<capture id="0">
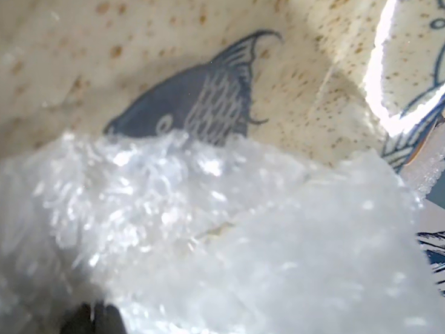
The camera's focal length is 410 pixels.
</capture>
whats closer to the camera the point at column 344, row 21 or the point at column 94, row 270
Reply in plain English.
Of the point at column 344, row 21 and the point at column 94, row 270, the camera is closer to the point at column 94, row 270.

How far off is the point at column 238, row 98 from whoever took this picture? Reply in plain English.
The estimated depth of the point at column 238, row 98 from the camera is 10.5cm.

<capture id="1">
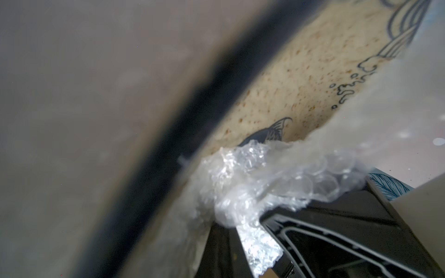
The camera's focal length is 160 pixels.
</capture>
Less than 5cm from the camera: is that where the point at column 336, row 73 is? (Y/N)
N

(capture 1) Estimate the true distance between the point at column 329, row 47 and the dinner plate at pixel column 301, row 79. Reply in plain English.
A string stretched from the point at column 329, row 47 to the dinner plate at pixel column 301, row 79 would measure 1.9cm.

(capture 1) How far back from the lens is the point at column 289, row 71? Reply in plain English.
The distance between the camera and the point at column 289, row 71 comes out to 7.8cm.

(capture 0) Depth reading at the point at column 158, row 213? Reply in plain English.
From the lens, the point at column 158, row 213 is about 10.0cm away.

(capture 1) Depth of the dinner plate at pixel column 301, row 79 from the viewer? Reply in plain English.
The distance from the camera to the dinner plate at pixel column 301, row 79 is 8.4cm.

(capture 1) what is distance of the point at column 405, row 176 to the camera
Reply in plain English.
From the lens, the point at column 405, row 176 is about 53.5cm away.

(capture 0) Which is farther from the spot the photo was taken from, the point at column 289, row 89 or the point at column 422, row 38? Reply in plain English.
Between the point at column 289, row 89 and the point at column 422, row 38, the object deeper in the scene is the point at column 422, row 38.

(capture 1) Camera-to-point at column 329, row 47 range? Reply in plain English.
The point at column 329, row 47 is at a depth of 7.9cm.

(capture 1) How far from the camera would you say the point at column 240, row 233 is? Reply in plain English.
The estimated depth of the point at column 240, row 233 from the camera is 10.5cm.

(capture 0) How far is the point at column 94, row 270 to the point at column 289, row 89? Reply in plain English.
Measured in 3D, the distance from the point at column 94, row 270 to the point at column 289, row 89 is 7.1cm.

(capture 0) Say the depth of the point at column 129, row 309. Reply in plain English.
The camera sees the point at column 129, row 309 at a depth of 10.8cm.

